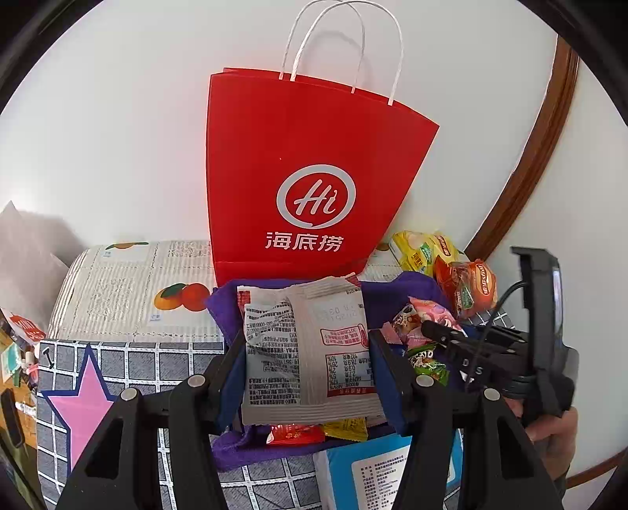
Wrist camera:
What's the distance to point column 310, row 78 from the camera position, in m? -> 0.227 meters.
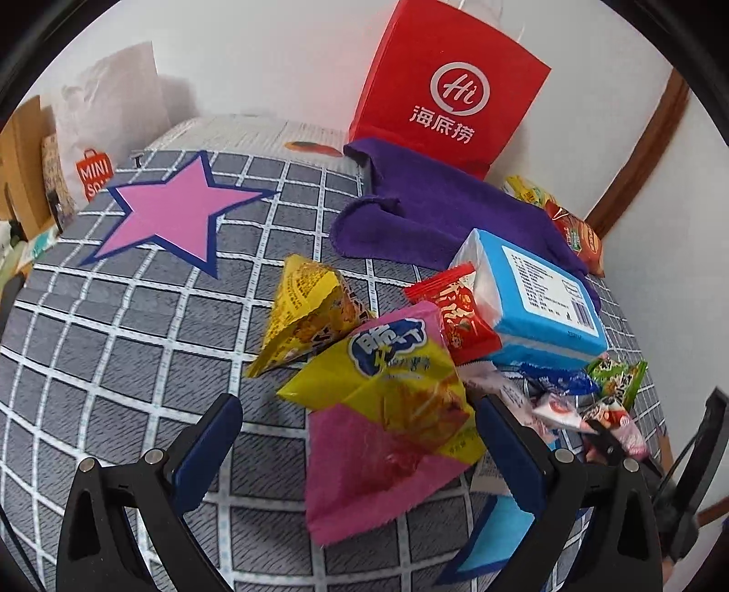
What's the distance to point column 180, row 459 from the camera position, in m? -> 0.061 meters.
